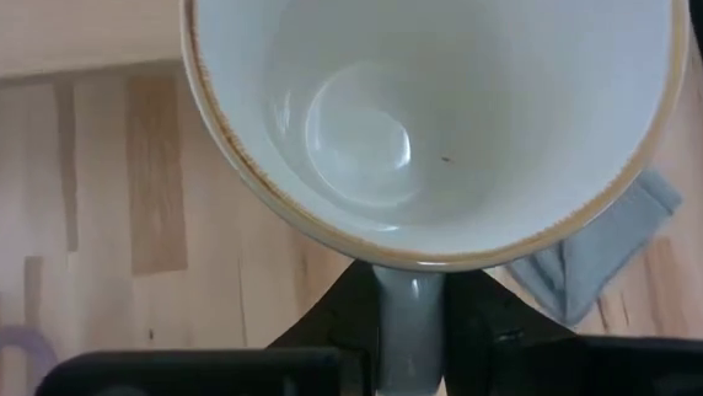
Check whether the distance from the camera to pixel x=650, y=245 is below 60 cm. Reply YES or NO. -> YES
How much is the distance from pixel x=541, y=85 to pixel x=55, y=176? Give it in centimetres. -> 39.1 cm
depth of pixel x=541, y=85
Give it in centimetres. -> 9.9 cm
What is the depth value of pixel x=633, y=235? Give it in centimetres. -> 32.4 cm
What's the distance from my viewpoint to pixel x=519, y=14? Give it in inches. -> 4.0 in
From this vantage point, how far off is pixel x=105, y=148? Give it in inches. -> 13.8 in
